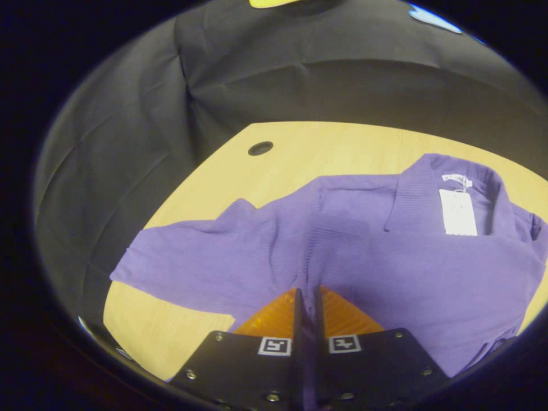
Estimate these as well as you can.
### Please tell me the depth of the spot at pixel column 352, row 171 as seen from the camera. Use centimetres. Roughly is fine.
It's 25 cm away.

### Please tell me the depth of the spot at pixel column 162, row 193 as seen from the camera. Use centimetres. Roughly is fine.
It's 80 cm away.

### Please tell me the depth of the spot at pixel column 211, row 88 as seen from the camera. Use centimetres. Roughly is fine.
It's 51 cm away.

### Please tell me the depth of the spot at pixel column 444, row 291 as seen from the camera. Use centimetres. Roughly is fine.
It's 9 cm away.

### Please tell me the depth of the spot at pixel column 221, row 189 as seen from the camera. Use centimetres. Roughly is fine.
It's 31 cm away.

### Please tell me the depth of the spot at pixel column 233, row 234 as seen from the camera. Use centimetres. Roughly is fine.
It's 22 cm away.

